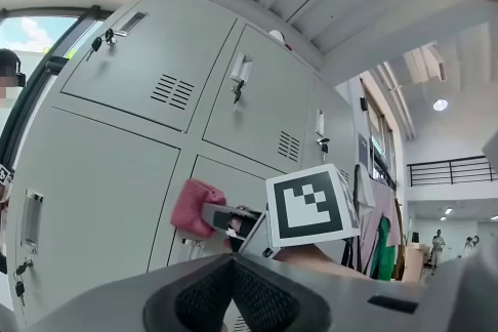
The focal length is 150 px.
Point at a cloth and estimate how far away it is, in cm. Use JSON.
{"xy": [185, 217], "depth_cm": 21.9}
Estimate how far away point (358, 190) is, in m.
0.924
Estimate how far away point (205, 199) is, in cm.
22.9
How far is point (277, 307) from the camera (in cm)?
6.3
